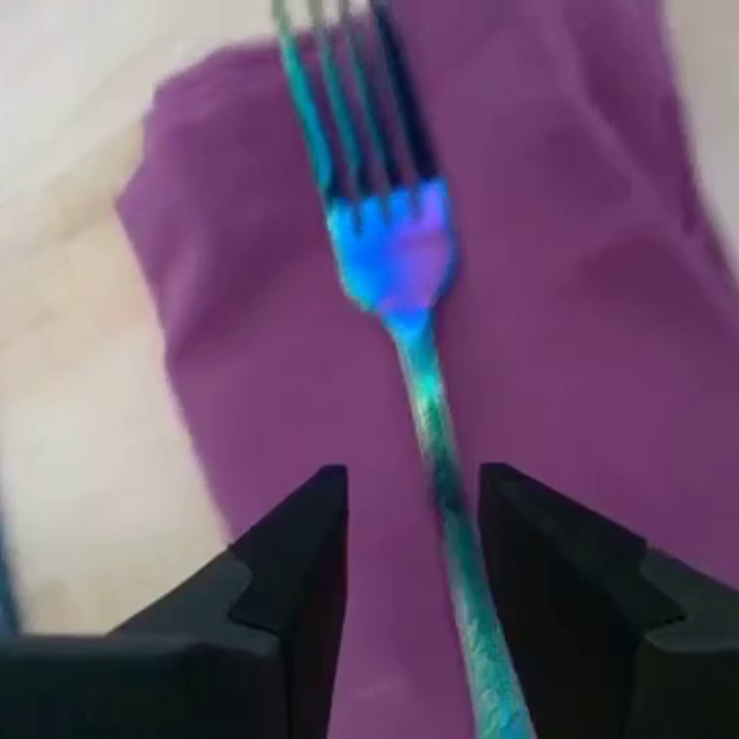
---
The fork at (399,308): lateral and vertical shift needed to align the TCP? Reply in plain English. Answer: Getting the TCP in line with the fork at (399,308) takes 0.1 cm to the left and 2.1 cm up.
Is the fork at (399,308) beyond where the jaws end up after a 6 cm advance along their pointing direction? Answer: No.
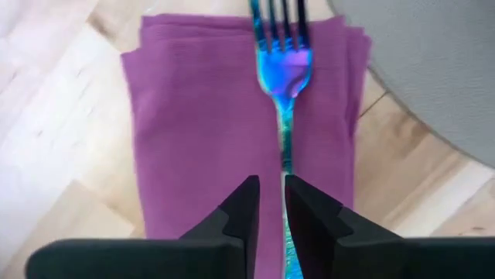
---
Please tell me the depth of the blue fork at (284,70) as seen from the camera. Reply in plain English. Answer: Looking through the camera, the blue fork at (284,70) is about 12.7 cm away.
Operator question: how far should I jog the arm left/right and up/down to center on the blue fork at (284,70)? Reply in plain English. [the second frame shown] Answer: Aiming the tool tip at the blue fork at (284,70) without moving forward requires 0.7 cm to the right and 4.6 cm up.
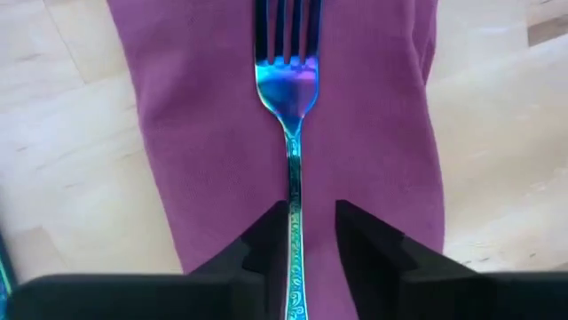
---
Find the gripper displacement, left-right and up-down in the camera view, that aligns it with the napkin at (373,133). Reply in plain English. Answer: Aiming the tool tip at the napkin at (373,133) without moving forward requires 2.7 cm to the right and 2.5 cm up.
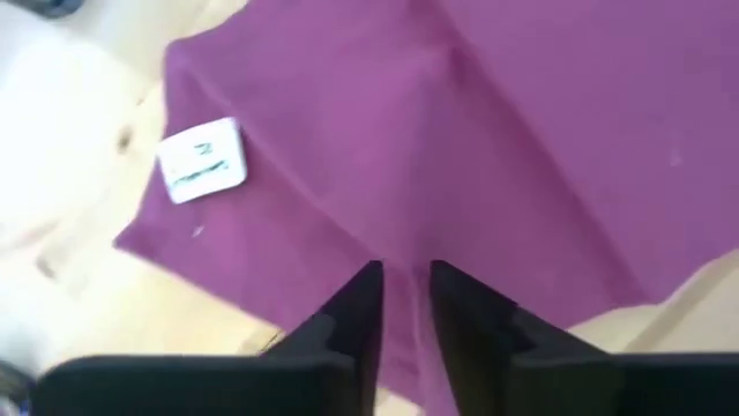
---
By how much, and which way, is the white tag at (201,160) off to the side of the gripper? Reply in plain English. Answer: The arm's lateral step to align the jaws with the white tag at (201,160) is 9.5 cm to the left.
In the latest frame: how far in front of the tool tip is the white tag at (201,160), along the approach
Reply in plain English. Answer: For the fingertips to be even with the white tag at (201,160), the arm must advance 8.5 cm.
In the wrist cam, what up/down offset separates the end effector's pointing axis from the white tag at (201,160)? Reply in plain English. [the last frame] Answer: In the gripper frame, the white tag at (201,160)'s up/down displacement from the approach line is 1.6 cm up.
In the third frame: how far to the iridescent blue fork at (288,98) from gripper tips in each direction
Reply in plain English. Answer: Your fingertips get to the iridescent blue fork at (288,98) if you move the hand 0.9 cm to the left, 4.1 cm up and 1.7 cm forward.
